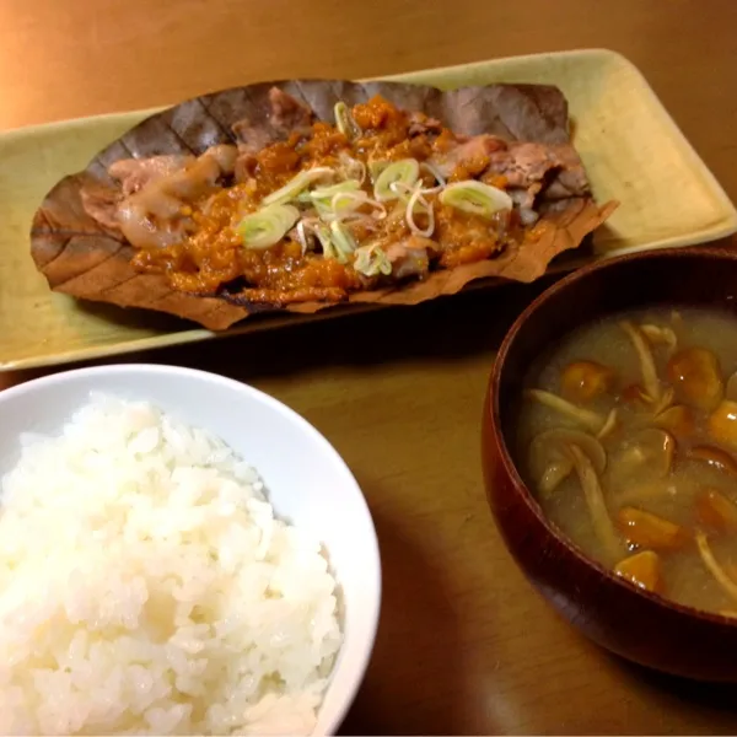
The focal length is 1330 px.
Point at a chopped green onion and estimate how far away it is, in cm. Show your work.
Pixel: (475, 198)
Endpoints: (440, 193), (512, 203)
Apparent size = √((512 - 440)² + (203 - 193)²) = 73 px
Actual size ≈ 2.7 cm
Depth = focal length · actual size / apparent size = 1330 · 2.7 / 73 = 49.2 cm
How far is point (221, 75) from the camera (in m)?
0.573
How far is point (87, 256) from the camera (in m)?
0.482
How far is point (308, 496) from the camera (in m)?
0.387
